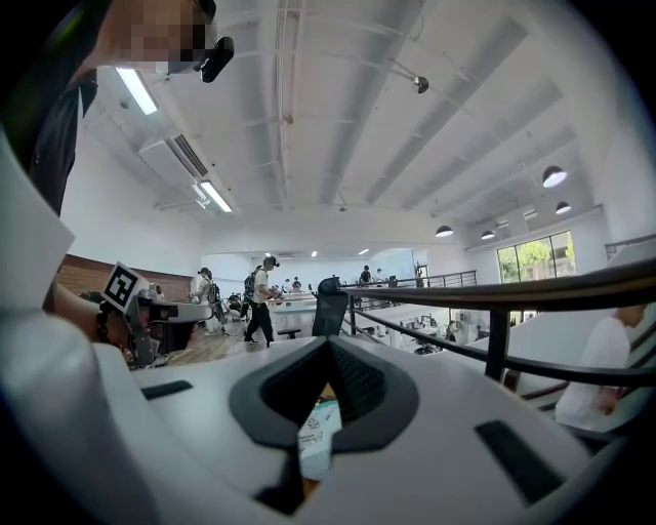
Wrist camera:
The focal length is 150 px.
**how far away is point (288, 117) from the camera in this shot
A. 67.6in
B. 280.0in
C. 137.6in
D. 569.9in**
A. 67.6in

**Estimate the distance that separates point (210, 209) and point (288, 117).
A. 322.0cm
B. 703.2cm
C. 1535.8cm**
A. 322.0cm

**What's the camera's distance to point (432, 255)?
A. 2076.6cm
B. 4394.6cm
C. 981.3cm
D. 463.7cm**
D. 463.7cm

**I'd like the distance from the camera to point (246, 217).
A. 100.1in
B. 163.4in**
B. 163.4in

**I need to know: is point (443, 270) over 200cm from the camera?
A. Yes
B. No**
A. Yes

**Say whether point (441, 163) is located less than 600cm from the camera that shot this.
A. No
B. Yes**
B. Yes

